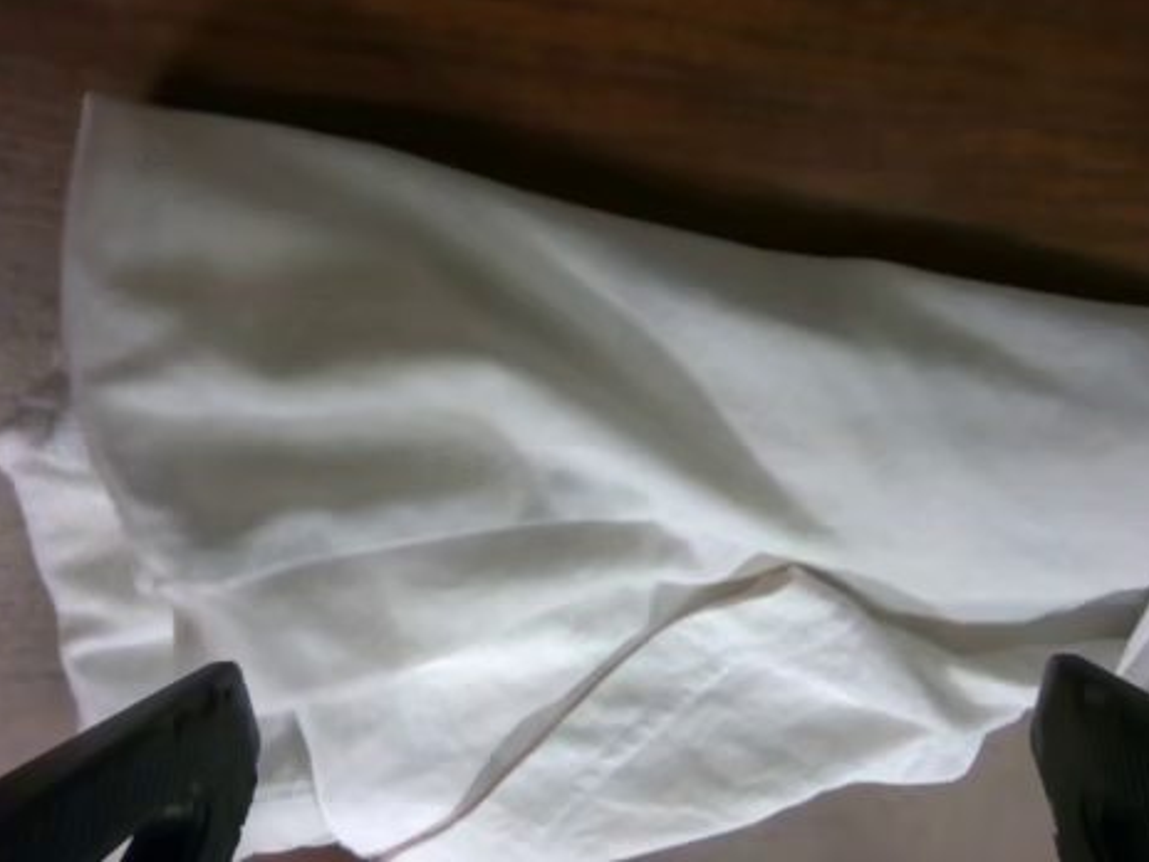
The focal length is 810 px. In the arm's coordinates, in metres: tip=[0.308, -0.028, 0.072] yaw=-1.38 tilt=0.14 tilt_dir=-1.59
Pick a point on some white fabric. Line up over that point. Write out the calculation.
White fabric: at (640, 513)
Spot straight below the gripper: (599, 436)
Offset right in the picture ~ 0.008 m
Offset up in the picture ~ -0.020 m
Picture right, in the arm's axes = (cos(yaw), sin(yaw)) = (cos(-1.38), sin(-1.38)) = (0.190, -0.982)
Picture up, in the arm's axes = (-sin(yaw), cos(yaw)) = (0.982, 0.190)
Move = offset right * picture right + offset up * picture up = 0.008 * (0.190, -0.982) + (-0.020) * (0.982, 0.190) = (-0.018, -0.012) m
New position = tip + move = (0.308, -0.028) + (-0.018, -0.012) = (0.290, -0.040) m
Length of the move = sqrt((-0.018)**2 + (-0.012)**2) = 0.022 m
Already lined up (within 0.02 m)? 0.022 >= 0.02, so no
